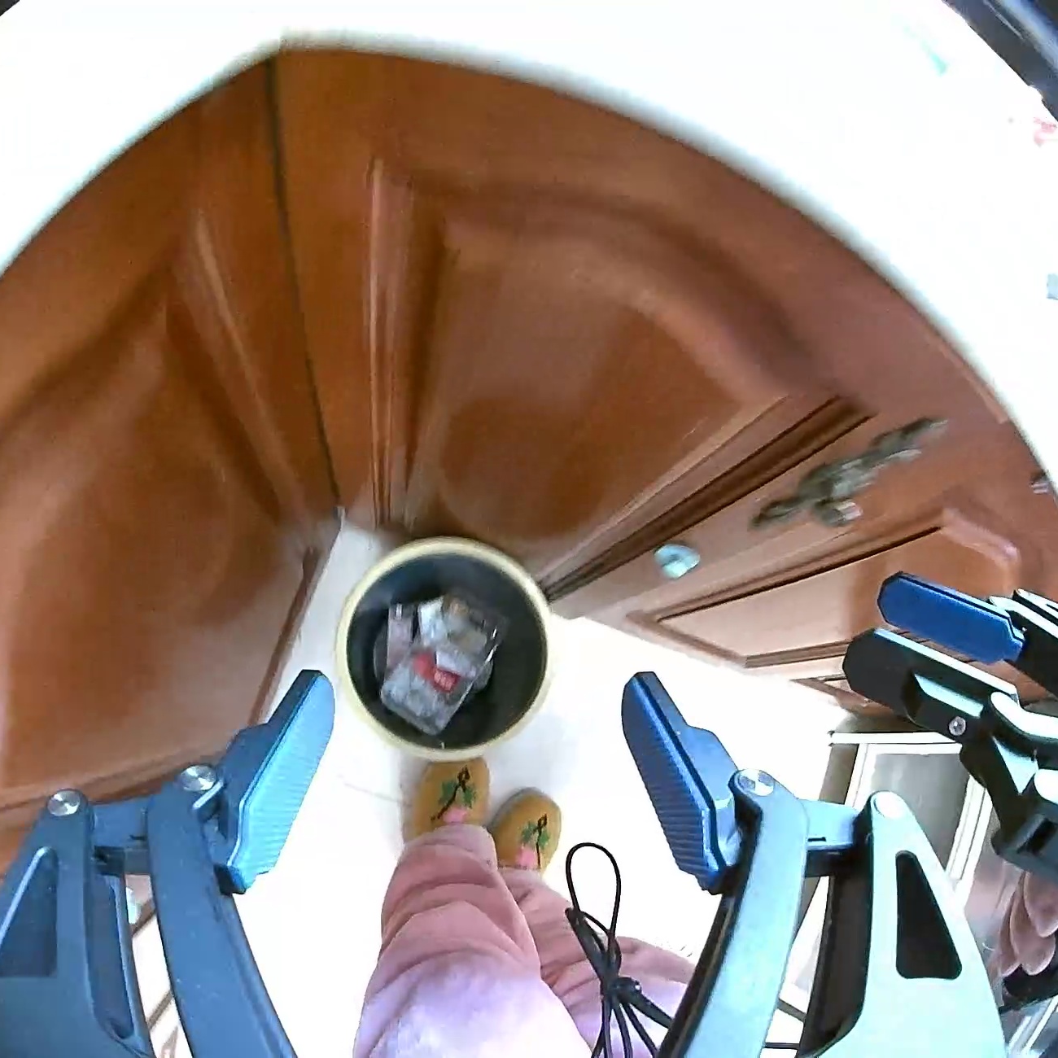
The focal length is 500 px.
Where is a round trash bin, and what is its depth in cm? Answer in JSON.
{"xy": [421, 570], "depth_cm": 62.0}
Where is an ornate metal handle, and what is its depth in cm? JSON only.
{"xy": [828, 490], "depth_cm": 25.9}
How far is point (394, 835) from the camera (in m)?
0.67
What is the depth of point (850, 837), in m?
0.06
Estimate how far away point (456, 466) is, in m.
0.45
